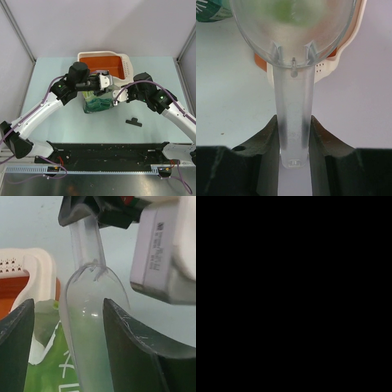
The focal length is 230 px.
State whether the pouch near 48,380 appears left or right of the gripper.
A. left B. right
A
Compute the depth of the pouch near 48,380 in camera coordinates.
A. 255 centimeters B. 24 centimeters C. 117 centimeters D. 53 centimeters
B
